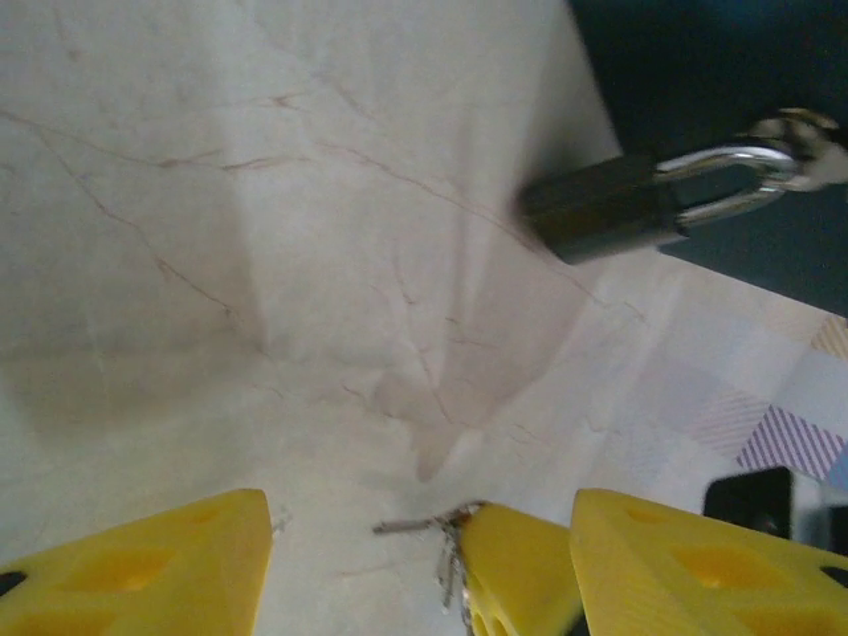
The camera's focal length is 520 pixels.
**Question:** How far is the key near column 404, row 526 displaced sideways from the gripper fingers, in centimetres? Just the number. Positive means right.
**Answer:** -0.4

**Question:** how far in front of the tool tip is the key near column 404, row 526, along the approach
[centimetres] Just the number.
**Answer:** 4.0

**Question:** Homework: in the wrist camera image, how far above or below the gripper axis is the key near column 404, row 526, in centimetres? Just the number. Use signs: + is up.
**Answer:** -4.7

